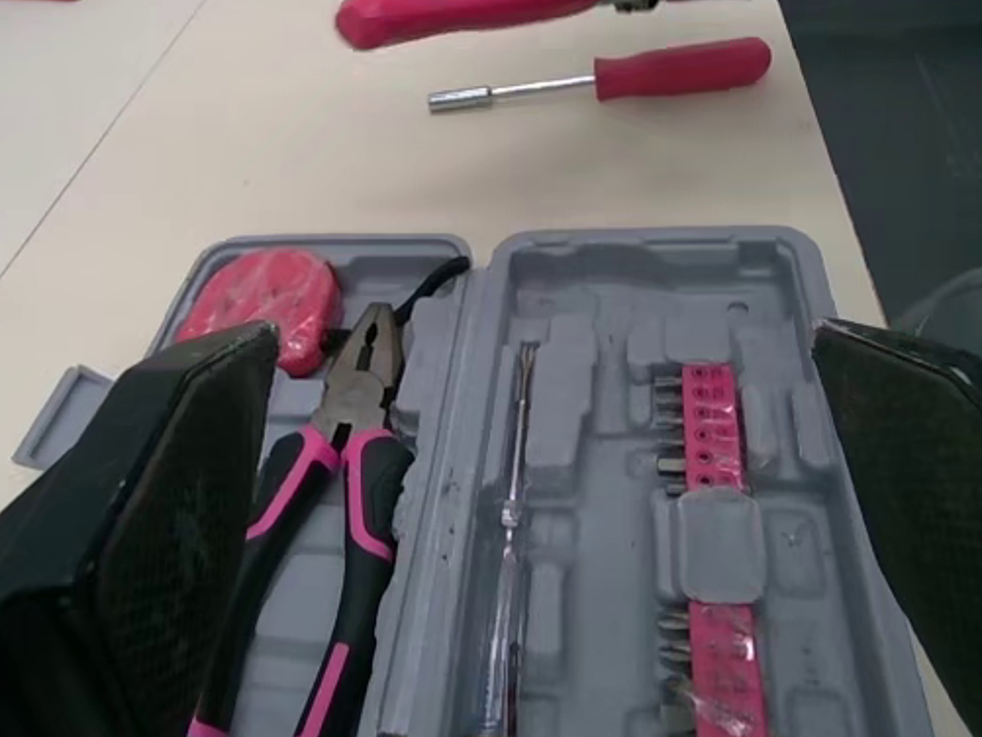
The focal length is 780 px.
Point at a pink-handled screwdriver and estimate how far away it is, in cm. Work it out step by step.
Position in the image: (675, 67)
Edges: (427, 102), (770, 59)
Size in the image = sqrt((770 - 427)^2 + (102 - 59)^2) = 346 px
Physical size ≈ 17.2 cm
Distance from the camera = focal length * physical size / size in the image = 780 * 17.2 / 346 = 38.8 cm
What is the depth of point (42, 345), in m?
0.335
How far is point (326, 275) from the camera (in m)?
0.303
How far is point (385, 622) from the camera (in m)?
0.208
